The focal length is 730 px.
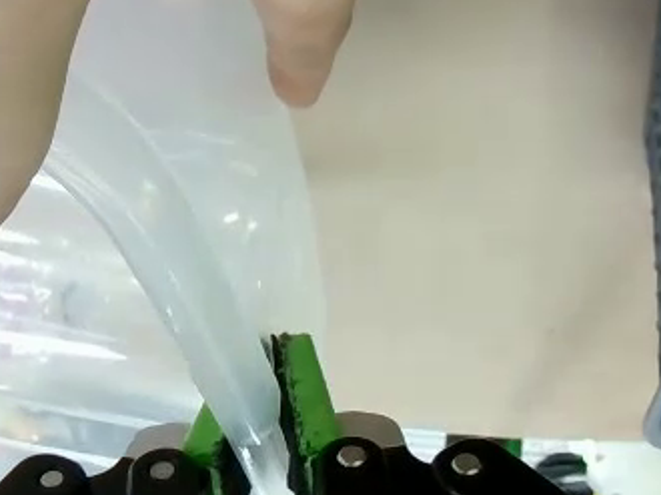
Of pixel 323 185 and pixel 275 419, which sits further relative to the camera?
pixel 323 185

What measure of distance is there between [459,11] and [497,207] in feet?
0.341

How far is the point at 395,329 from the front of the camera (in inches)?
16.44

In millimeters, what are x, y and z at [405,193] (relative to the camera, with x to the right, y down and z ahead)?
(35, -25, 331)

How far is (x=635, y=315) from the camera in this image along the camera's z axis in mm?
373

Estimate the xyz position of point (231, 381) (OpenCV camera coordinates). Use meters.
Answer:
(-0.018, 0.025, 0.134)

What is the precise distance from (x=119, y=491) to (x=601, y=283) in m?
0.299

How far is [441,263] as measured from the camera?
365 mm

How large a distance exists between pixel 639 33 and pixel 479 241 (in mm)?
134

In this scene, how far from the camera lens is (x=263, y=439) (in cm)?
13.7

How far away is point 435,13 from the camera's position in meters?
0.255

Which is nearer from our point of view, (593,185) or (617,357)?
(593,185)

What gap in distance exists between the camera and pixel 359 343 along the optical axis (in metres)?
0.433

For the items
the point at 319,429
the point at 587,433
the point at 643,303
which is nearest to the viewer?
the point at 319,429

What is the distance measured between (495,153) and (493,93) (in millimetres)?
32

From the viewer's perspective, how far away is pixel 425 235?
1.146 ft

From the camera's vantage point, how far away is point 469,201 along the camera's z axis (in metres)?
0.327

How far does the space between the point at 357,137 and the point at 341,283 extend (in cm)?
10.5

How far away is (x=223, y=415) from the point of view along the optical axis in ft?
0.442

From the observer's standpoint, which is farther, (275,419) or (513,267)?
(513,267)

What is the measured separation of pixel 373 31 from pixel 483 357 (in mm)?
229

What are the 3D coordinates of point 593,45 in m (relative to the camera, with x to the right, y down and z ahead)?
(0.100, -0.074, 0.254)

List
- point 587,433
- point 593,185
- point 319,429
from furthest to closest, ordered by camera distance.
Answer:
point 587,433, point 593,185, point 319,429
